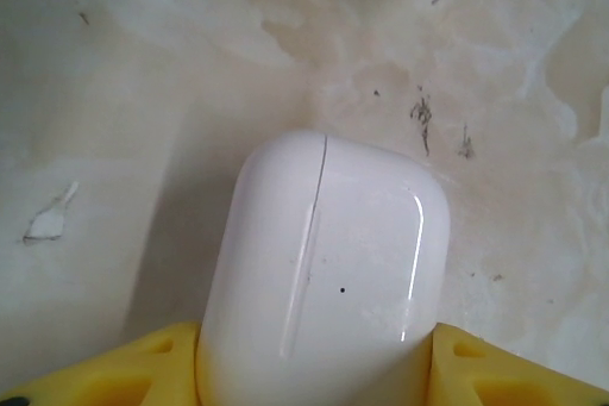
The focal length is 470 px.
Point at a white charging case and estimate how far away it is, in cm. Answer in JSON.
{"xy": [313, 356], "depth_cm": 7.8}
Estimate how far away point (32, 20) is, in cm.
11.3
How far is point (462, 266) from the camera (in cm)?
12.9
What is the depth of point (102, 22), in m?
0.118
